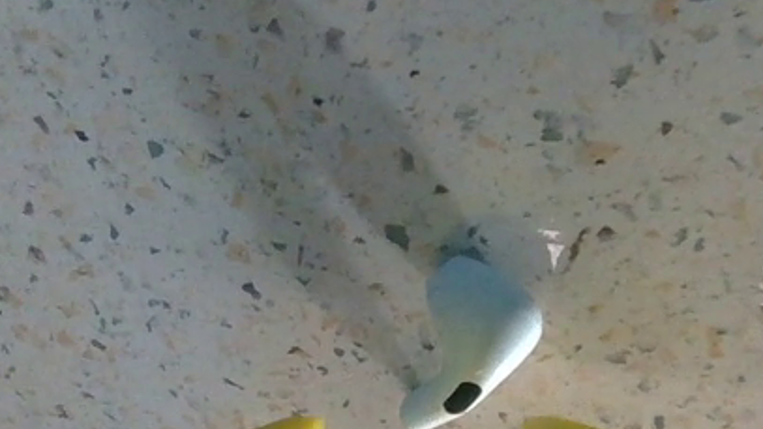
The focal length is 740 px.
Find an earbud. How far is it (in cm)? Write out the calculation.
Location: (490, 323)
Edges: (461, 415), (492, 268)
Size in the image = √((492 - 461)² + (415 - 268)²) = 150 px
True size ≈ 2.0 cm
Distance from the camera = focal length × true size / size in the image = 740 × 2.0 / 150 = 9.9 cm
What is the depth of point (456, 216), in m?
0.100
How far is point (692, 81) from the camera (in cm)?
8.4
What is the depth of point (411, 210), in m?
0.102
